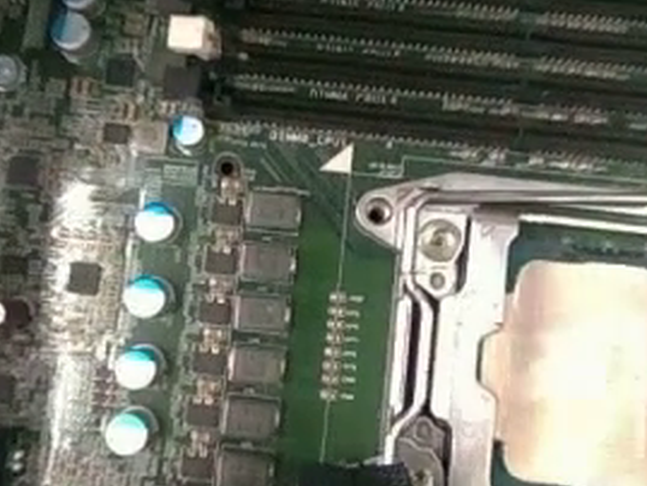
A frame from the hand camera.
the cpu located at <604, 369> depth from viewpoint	192 mm
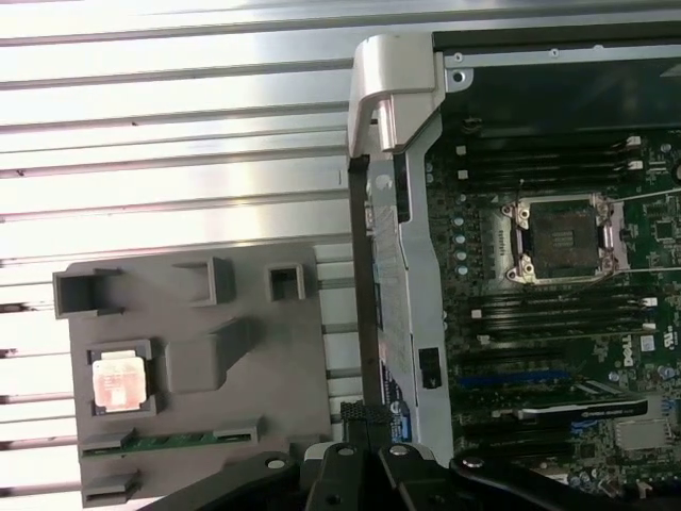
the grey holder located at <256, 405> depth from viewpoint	364 mm
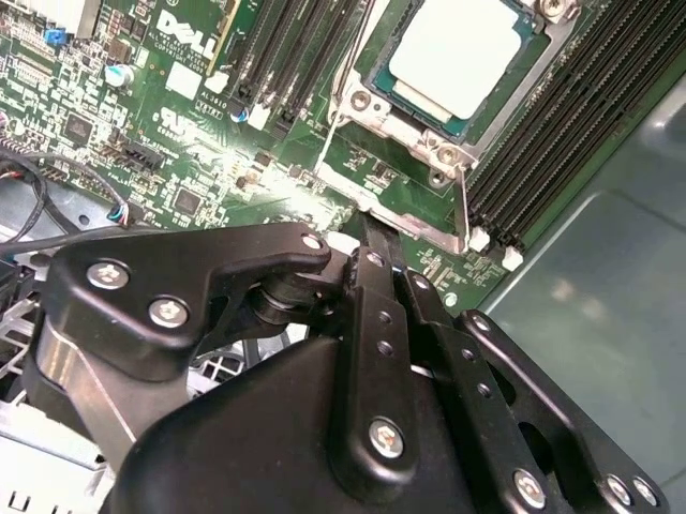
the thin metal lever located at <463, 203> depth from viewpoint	200 mm
